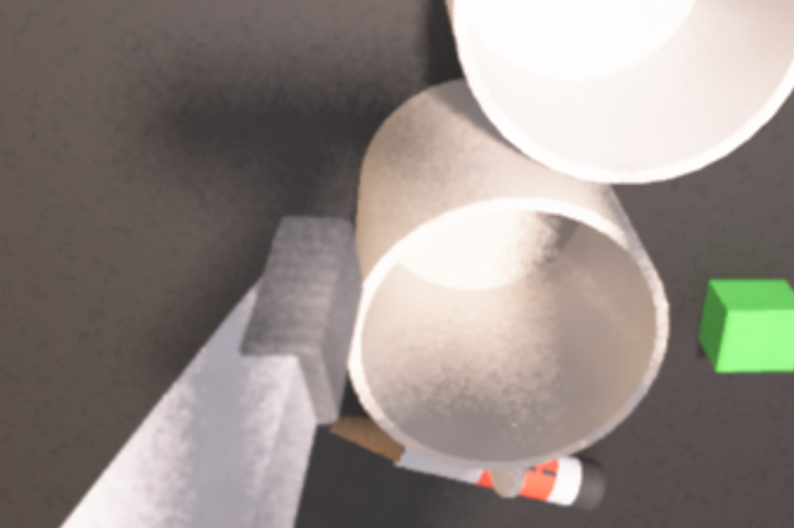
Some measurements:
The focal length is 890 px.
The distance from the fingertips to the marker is 26.9 cm.
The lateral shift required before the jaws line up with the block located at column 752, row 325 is 6.6 cm right.
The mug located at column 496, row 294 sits 22.1 cm from the gripper's fingertips.
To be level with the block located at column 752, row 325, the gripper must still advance 13.1 cm.
